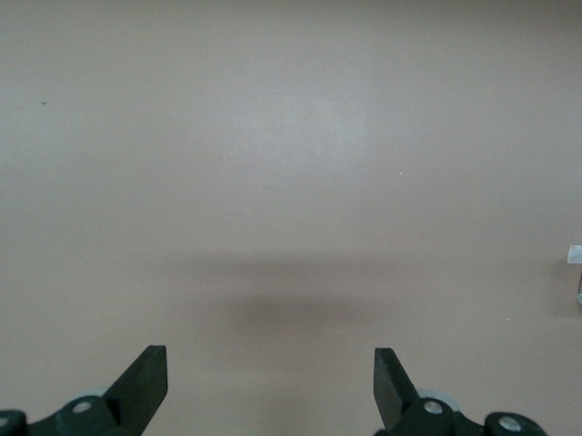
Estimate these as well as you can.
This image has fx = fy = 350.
(1) depth from camera for the surface at column 69, row 257
I need it in metres.
Solution: 0.593 m.
(2) How far away from the viewer does the surface at column 331, row 371 sit? I need it in metres.
Solution: 0.605 m.
(3) What distance is the surface at column 115, row 371 from the camera at? I need it in metres.
Solution: 0.613 m.
(4) More than 0.3 m between the camera and the surface at column 281, row 367?
Solution: Yep.
